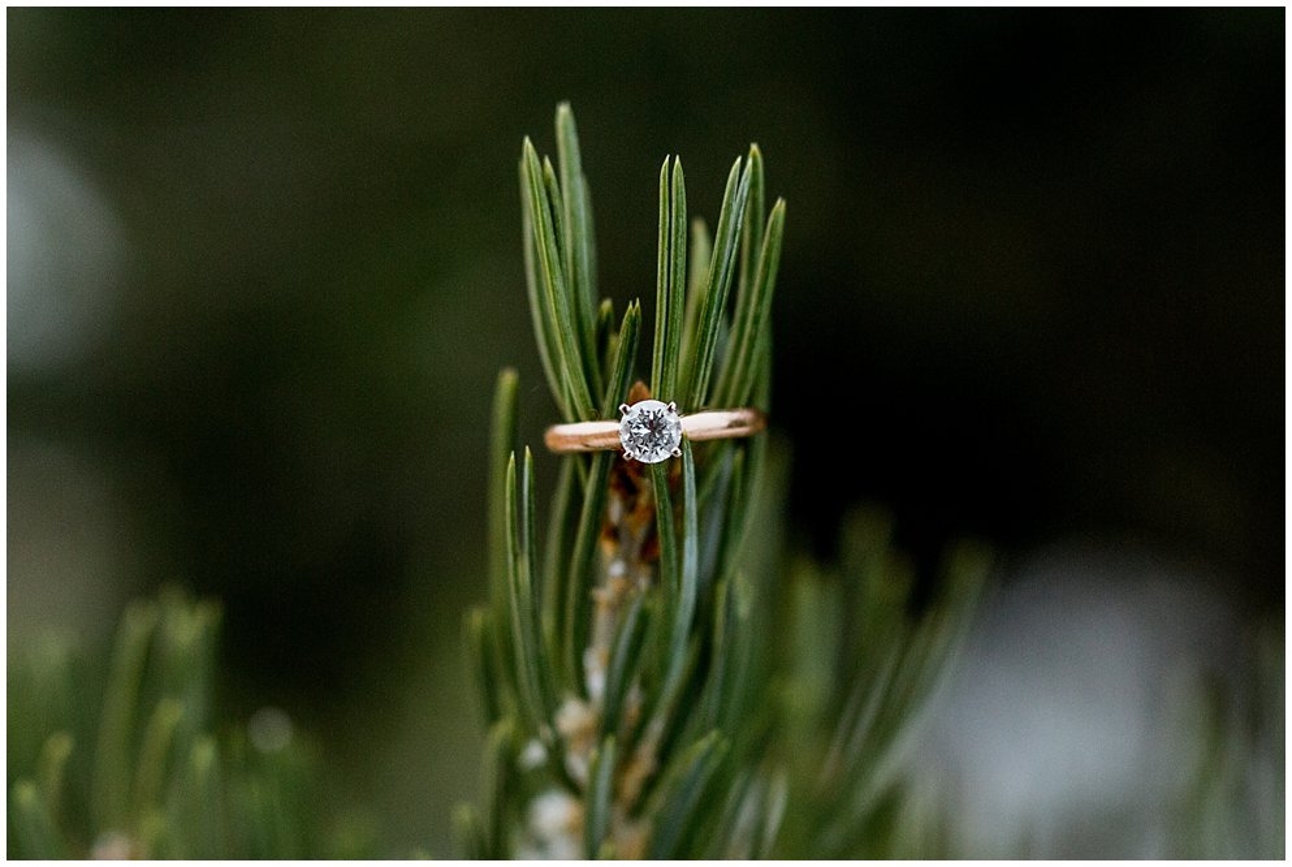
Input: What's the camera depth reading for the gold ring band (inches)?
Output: 4.5 inches
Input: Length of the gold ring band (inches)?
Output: 0.8 inches
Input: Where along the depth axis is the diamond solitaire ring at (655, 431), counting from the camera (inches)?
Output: 4.5 inches
